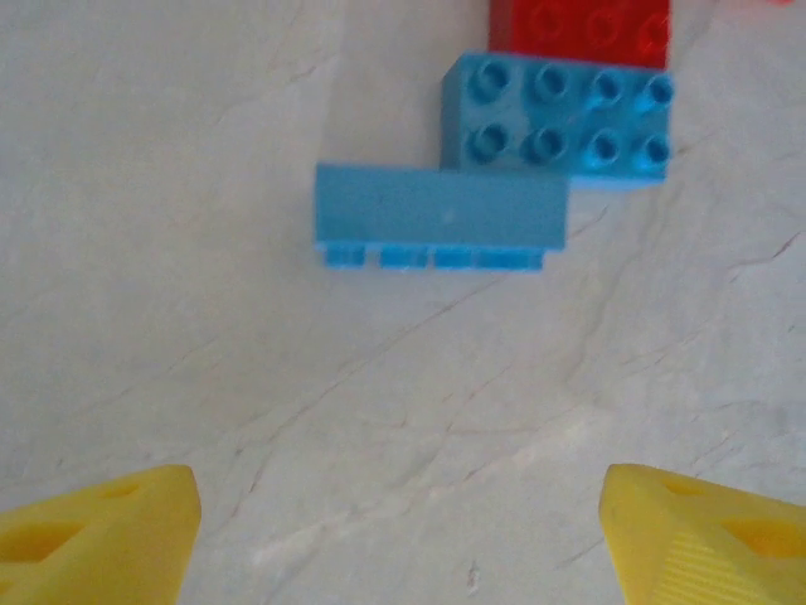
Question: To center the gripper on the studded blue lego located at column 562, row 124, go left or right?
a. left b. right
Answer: b

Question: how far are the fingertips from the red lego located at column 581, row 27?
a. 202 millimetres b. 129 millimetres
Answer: b

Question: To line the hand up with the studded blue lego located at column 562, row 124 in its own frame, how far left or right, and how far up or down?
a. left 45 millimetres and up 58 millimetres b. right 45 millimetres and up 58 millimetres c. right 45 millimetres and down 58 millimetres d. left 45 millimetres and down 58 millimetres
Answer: b

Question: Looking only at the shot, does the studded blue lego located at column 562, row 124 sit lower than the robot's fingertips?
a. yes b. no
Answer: b

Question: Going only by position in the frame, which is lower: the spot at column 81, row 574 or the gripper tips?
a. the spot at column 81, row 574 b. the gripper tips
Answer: a

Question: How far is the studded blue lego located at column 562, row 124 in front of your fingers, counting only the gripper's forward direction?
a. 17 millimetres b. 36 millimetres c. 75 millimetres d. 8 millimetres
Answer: c

